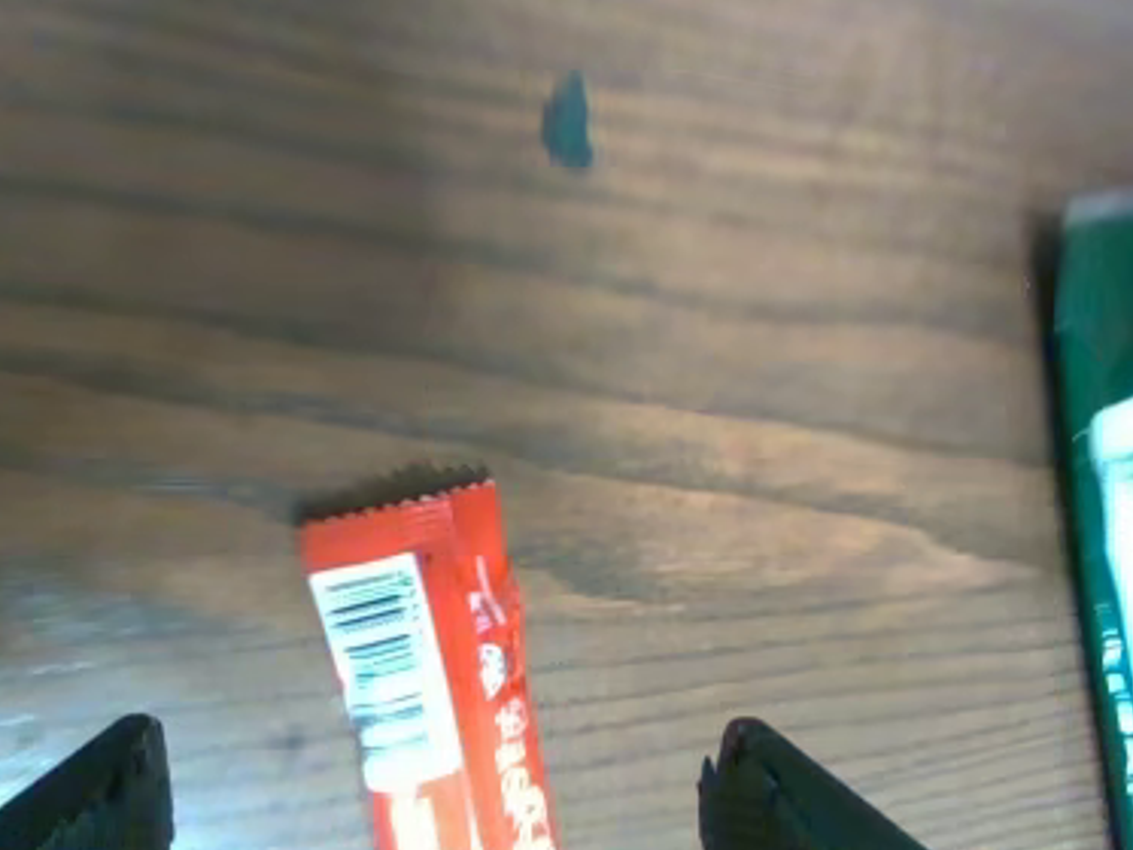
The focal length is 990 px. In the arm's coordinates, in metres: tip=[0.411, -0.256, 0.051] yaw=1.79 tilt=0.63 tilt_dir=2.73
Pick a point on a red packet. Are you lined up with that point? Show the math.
Red packet: at (417, 602)
Spot straight below the gripper: (268, 654)
Offset right in the image ≈ 0.021 m
Offset up in the image ≈ 0.009 m
Image right, in the arm's axes = (cos(yaw), sin(yaw)) = (cos(1.79), sin(1.79)) = (-0.217, 0.976)
Image up, in the arm's axes = (-sin(yaw), cos(yaw)) = (-0.976, -0.217)
Move = offset right × image right + offset up × image up = 0.021 × (-0.217, 0.976) + 0.009 × (-0.976, -0.217) = (-0.013, 0.019) m
Target = tip + move = (0.411, -0.256) + (-0.013, 0.019) = (0.398, -0.237) m
Distance to move = √((-0.013)² + 0.019²) = 0.023 m
Lined up (within 0.02 m)? 0.023 ≥ 0.02, so no
